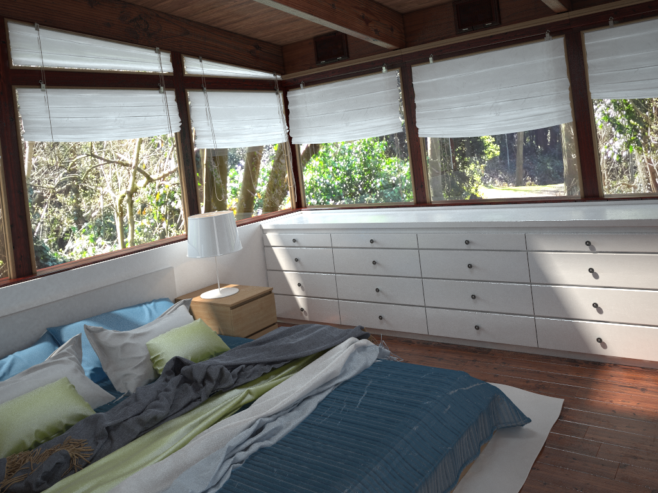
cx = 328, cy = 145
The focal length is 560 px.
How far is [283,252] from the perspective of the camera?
15.9 feet

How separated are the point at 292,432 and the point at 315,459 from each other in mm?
249

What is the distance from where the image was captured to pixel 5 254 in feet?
11.1

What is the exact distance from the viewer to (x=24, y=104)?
3534 millimetres

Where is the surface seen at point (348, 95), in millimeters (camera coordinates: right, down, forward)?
(178, -444, 5087)

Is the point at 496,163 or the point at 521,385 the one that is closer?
the point at 521,385

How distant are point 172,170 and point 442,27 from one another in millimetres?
2493

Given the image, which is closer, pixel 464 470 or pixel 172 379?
pixel 464 470

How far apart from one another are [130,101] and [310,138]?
180 cm

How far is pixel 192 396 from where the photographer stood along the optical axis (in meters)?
2.60

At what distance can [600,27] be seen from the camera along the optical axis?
3904 millimetres

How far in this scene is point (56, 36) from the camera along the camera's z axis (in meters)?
3.75

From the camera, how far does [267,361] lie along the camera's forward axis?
9.51ft

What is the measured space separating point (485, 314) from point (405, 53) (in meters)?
2.19

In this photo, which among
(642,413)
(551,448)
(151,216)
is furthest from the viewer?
(151,216)

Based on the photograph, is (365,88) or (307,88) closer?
(365,88)

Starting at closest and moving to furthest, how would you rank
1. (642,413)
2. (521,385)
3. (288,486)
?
(288,486) → (642,413) → (521,385)

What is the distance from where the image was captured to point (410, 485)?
2075 mm

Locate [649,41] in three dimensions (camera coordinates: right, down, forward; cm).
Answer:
(211, -68, 368)

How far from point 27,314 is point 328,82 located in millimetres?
3106

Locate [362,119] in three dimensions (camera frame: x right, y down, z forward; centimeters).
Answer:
(30, -22, 500)

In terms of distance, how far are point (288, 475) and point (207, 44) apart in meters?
3.64

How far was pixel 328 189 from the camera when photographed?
5.41 meters
